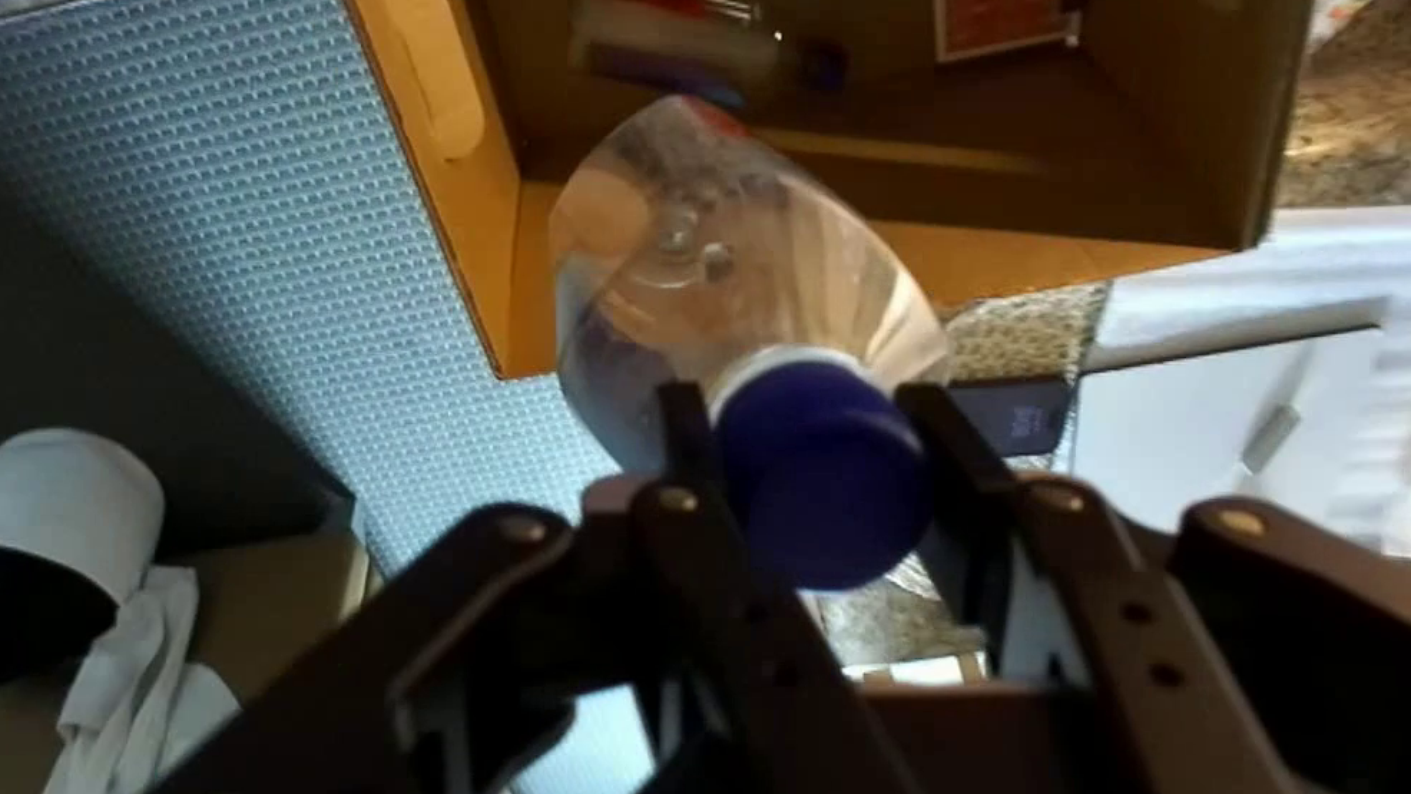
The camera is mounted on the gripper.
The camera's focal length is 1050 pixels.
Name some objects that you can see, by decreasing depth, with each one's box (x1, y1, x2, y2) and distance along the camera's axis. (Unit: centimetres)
white notebook: [1070, 328, 1381, 532]; 76.2 cm
black smartphone: [947, 377, 1073, 457]; 75.7 cm

